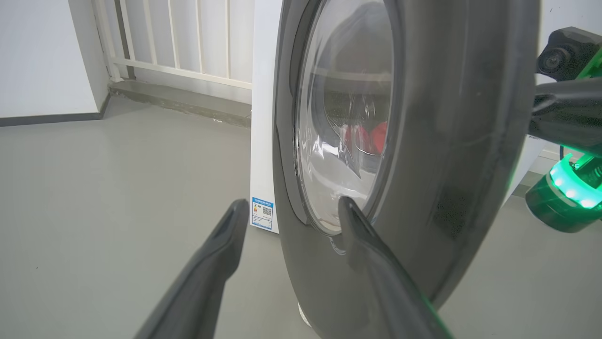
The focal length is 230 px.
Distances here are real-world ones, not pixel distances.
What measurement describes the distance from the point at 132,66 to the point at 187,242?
43.53 inches

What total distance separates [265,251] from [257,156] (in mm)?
279

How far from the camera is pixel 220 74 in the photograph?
1.137 meters

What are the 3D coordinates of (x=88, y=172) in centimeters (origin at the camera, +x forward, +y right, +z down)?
(84.0, -80.1, 3.0)

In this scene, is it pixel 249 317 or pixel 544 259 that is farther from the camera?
pixel 544 259

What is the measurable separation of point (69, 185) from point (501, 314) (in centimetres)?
137.8

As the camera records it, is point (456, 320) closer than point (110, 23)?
Yes

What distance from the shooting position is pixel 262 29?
416mm

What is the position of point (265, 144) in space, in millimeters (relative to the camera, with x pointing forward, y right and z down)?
(541, -81, -46)

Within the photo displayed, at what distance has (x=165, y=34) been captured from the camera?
1088mm

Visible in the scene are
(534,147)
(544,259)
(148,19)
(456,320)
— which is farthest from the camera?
(148,19)

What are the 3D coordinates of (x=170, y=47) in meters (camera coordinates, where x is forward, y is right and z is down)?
(1.116, -0.644, -0.585)

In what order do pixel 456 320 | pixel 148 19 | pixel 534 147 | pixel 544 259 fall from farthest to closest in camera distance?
1. pixel 148 19
2. pixel 544 259
3. pixel 456 320
4. pixel 534 147

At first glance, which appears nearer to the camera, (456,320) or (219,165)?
(456,320)

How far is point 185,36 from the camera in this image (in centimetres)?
107.4

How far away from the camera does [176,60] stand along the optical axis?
114.1cm

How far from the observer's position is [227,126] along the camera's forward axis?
4.019ft

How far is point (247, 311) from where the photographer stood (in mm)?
501

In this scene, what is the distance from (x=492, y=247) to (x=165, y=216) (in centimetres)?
108.4

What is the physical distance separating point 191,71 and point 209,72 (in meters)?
0.095

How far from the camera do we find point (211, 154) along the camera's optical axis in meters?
1.018

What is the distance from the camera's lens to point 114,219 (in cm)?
67.0

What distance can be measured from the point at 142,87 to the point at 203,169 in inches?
29.52
